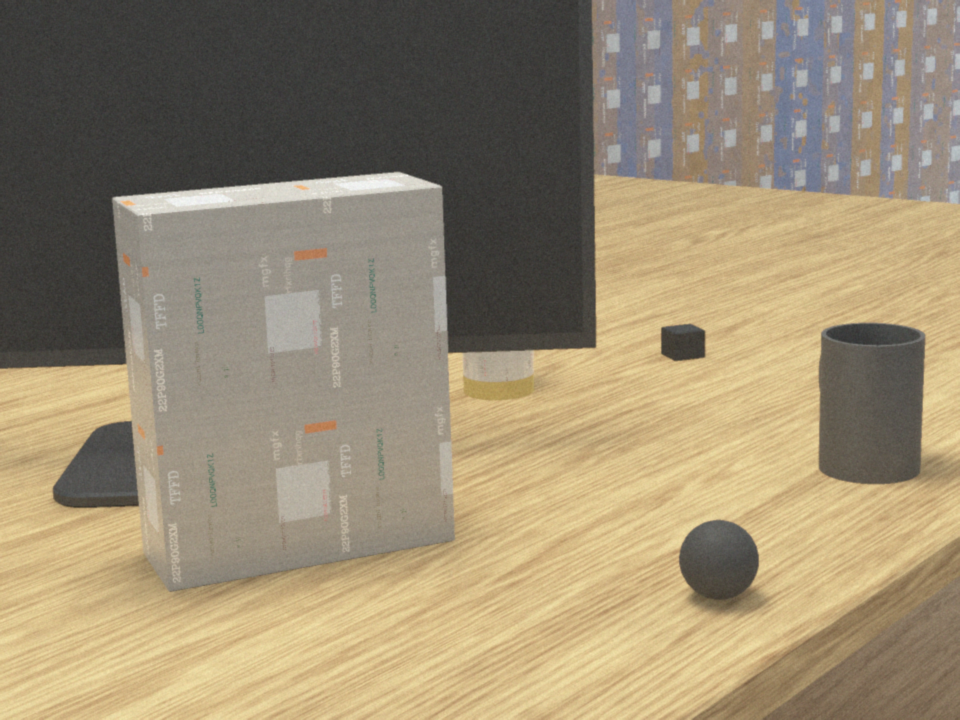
depth reading for the box at 286,373 (cm) = 91.9
proximity winner the ball at 719,559 vs the block at 683,342 = ball
depth reading for point 120,391 (cm) = 134.3
